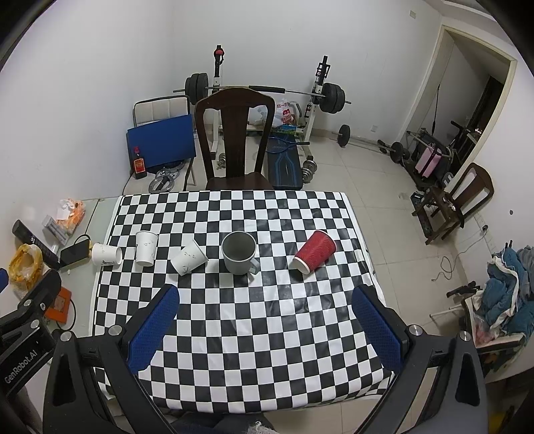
The longest measurement of the red ribbed cup near (314, 251) is around 12.0 cm.
The estimated depth of the grey mug near (238, 252) from the camera is 51.9 cm.
Looking at the white paper cup near (106, 254) and the dark wooden chair near (234, 134), the camera sits closer to the white paper cup.
From the image, the width of the grey mug near (238, 252) is estimated at 8.1 cm.
In the comparison between the checkered cloth near (254, 334) and the red ribbed cup near (314, 251), the closer to the camera is the checkered cloth.
